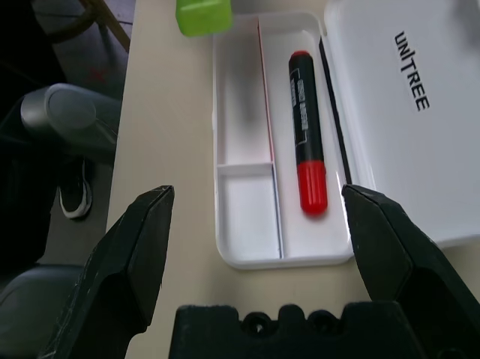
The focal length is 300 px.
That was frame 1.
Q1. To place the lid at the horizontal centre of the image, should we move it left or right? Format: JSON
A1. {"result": "left"}

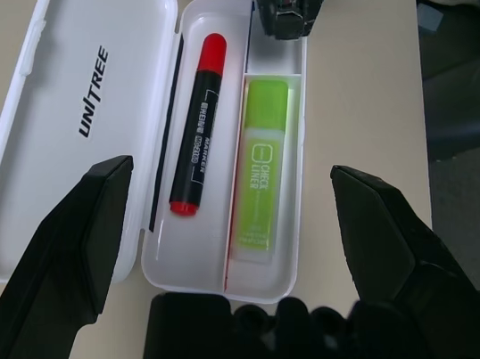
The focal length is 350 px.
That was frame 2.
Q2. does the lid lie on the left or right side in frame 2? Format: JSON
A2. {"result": "left"}

